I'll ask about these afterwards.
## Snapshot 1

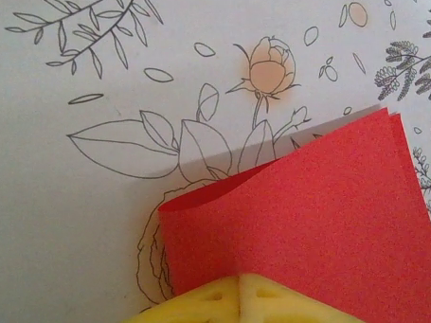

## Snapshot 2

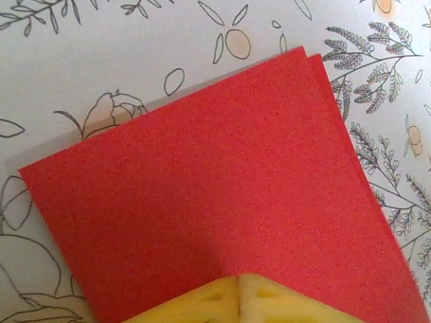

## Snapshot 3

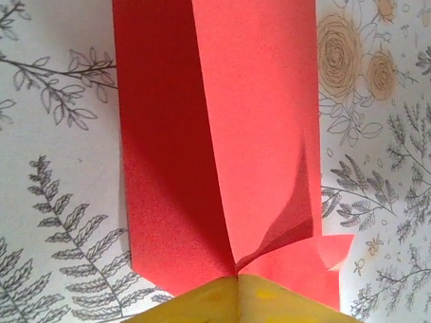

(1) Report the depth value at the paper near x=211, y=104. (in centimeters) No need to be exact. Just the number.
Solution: 13
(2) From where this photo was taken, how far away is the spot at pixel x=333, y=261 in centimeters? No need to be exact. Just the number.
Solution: 18
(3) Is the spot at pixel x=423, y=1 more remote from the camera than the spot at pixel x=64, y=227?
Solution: Yes.
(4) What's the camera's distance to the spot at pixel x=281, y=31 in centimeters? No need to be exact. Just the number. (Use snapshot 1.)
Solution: 11
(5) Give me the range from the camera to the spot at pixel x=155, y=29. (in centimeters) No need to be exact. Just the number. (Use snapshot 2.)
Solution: 9
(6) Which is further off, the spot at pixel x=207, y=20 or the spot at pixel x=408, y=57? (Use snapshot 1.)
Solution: spot at pixel x=408, y=57
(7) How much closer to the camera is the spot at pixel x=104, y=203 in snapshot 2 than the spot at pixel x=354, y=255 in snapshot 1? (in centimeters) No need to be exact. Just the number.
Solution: 3
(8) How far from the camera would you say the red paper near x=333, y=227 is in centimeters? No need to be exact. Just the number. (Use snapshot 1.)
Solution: 11
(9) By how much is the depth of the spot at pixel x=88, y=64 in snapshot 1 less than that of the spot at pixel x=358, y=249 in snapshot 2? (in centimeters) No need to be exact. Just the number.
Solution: 4
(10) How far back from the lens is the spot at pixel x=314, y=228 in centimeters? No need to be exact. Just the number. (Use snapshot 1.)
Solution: 11
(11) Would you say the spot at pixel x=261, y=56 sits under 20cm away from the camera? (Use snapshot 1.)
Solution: Yes.
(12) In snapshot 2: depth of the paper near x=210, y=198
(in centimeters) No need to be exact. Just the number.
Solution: 9
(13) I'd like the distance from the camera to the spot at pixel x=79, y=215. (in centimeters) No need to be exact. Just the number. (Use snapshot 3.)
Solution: 11
